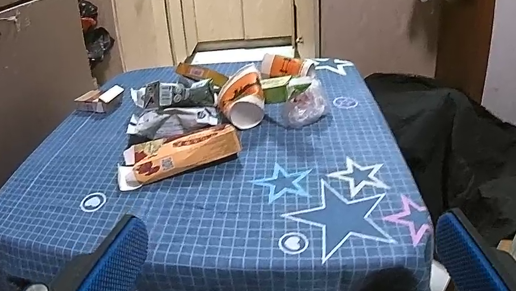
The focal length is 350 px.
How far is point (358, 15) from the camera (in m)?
1.308
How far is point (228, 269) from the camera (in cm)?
29.3
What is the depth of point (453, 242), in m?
0.096
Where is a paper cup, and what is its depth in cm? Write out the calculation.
Position in the image: (240, 101)
Edges: (226, 116), (261, 86)
Size in pixels = √((261 − 226)² + (116 − 86)²) = 46 px
Actual size ≈ 6.9 cm
Distance from the camera = focal length × actual size ÷ size in pixels = 350 × 6.9 ÷ 46 = 52.5 cm
